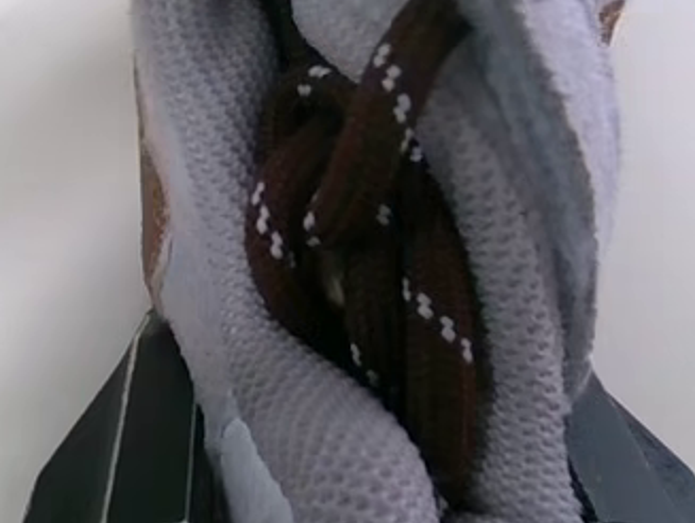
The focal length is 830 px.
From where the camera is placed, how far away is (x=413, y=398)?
61mm

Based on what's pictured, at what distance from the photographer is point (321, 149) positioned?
6.3cm

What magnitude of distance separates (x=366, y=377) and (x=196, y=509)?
1.6cm

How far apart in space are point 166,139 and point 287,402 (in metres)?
0.025

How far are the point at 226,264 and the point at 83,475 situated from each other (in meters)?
0.021

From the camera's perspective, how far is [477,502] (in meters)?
0.063

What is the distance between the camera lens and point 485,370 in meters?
0.063

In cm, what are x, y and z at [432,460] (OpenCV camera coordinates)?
(0.6, 1.5, 6.2)

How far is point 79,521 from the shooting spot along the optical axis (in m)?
0.061

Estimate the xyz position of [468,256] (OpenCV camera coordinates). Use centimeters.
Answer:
(0.9, 0.0, 6.2)

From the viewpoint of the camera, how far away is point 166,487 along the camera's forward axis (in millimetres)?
62

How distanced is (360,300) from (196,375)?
0.017 metres

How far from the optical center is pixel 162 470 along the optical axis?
63 mm

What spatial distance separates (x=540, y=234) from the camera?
0.063 m

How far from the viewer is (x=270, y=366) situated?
0.062 m

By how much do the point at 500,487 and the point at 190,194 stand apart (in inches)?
1.31

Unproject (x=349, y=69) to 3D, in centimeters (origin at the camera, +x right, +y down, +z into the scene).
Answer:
(0.0, -1.4, 6.3)
